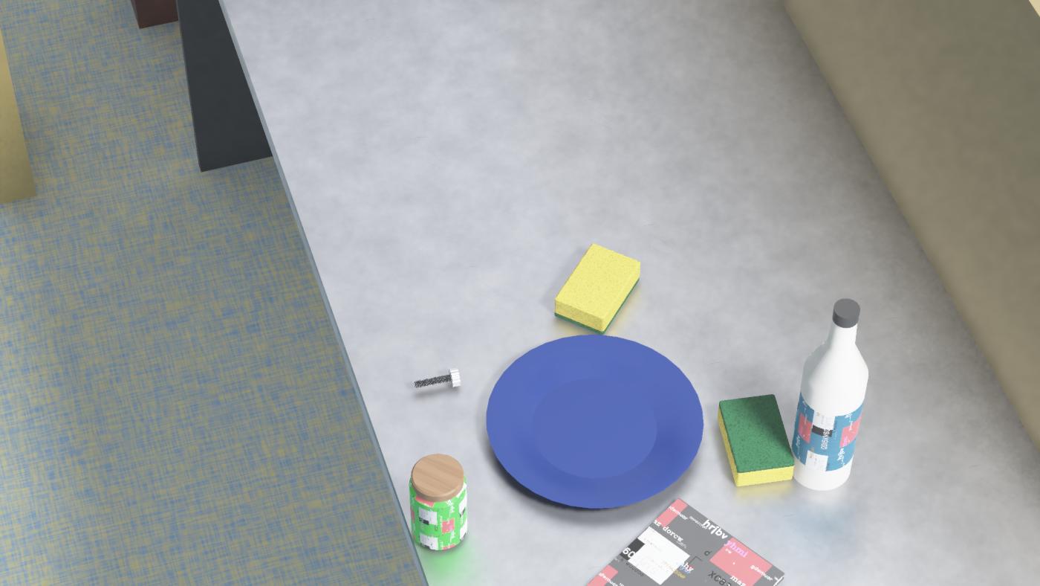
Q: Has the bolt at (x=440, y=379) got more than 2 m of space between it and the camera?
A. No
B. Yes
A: B. Yes
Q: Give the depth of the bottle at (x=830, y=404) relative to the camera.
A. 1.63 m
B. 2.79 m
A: B. 2.79 m
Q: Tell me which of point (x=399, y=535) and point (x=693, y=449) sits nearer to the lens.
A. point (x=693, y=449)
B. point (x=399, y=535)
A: A. point (x=693, y=449)
